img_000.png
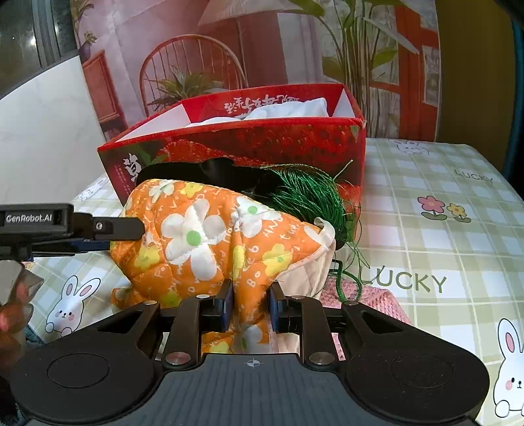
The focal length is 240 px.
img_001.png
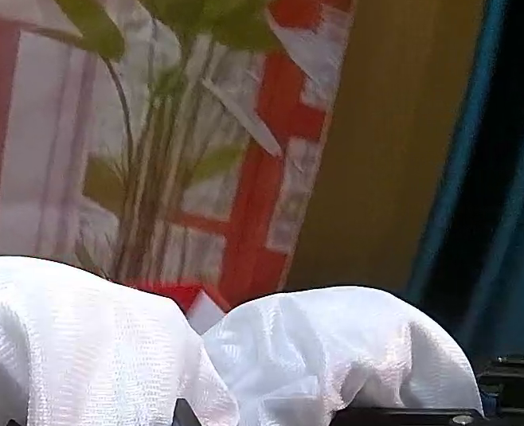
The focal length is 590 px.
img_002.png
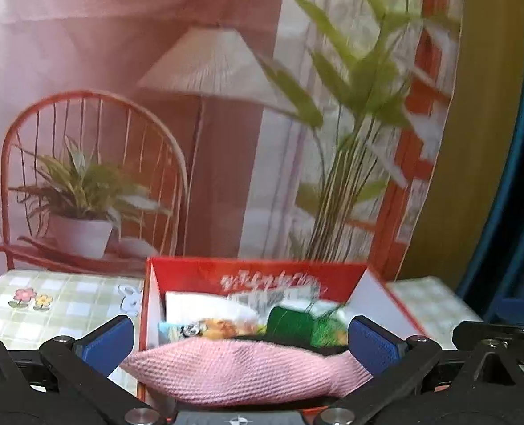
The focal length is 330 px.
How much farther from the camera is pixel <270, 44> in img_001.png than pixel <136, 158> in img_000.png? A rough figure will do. 17 inches.
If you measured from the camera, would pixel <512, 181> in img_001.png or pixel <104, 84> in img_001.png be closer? Pixel <104, 84> in img_001.png.
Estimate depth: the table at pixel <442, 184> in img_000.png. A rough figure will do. 12 inches.
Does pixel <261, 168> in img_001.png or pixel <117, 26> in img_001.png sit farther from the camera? Pixel <261, 168> in img_001.png.
